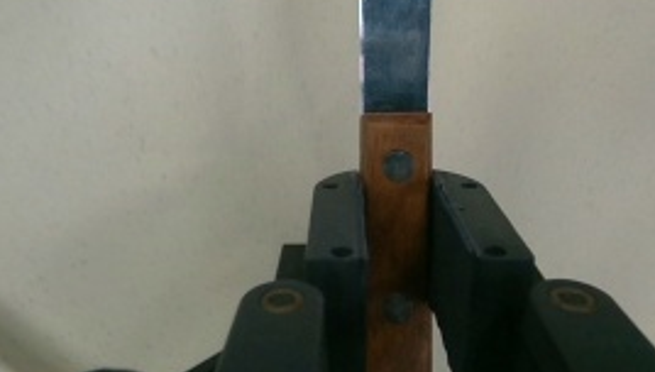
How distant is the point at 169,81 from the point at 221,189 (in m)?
0.031

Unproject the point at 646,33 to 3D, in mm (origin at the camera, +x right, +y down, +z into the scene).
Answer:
(115, -55, 184)

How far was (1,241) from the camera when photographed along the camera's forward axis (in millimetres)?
124

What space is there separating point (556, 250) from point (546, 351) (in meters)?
0.114

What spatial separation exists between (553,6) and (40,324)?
0.176 meters

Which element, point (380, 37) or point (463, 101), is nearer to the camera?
point (380, 37)

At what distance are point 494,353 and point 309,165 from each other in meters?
0.083

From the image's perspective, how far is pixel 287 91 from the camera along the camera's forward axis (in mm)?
145

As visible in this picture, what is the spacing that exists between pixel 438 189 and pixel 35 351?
9.7cm

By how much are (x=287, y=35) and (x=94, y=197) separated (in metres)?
0.066

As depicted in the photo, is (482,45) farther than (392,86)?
Yes

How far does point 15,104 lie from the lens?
0.419ft

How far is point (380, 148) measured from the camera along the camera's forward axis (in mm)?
91

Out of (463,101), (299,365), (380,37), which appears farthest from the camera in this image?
(463,101)

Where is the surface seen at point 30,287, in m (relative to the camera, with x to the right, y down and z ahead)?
(-0.068, 0.023, 0.124)

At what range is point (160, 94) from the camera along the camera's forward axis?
13.6 cm

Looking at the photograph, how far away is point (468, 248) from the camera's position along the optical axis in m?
0.073

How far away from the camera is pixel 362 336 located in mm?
75

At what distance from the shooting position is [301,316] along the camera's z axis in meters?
0.065

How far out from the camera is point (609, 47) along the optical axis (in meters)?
0.178

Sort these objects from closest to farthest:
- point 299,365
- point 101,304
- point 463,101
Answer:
point 299,365, point 101,304, point 463,101

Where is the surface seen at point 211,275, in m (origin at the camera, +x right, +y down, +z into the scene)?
(-0.029, 0.023, 0.136)

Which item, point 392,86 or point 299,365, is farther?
point 392,86
